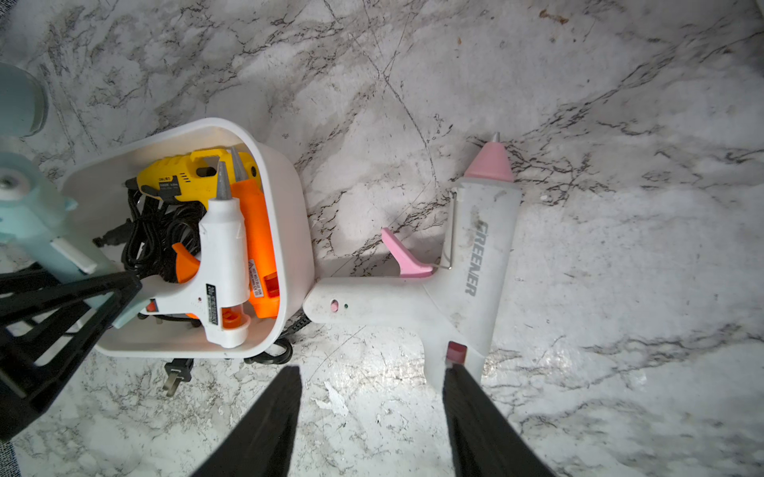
### Vertical offset of the yellow gun @ (178, 177) w.r.t. gripper axis, end-effector frame.
Looks like 1.0 inches up.

### Tell me how much farther the gripper must advance to line up with the white storage box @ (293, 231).
That'd be 4.7 inches.

### am I lined up on the white storage box to within 1.2 inches
Answer yes or no.
No

### What direction, left or right, puts the gripper in line with the white gun @ (223, 247)?
From what I can see, left.

### Distance, please: fingertips to the orange gun @ (256, 240).
5.5 inches in a straight line.

### How far in front of the tool tip does the white gun @ (223, 247) sit along the approach axis, ignoring sideways offset?
3.8 inches ahead.

### Looking at the gripper, is the yellow gun @ (178, 177) off to its left or its right?
Left, no doubt.

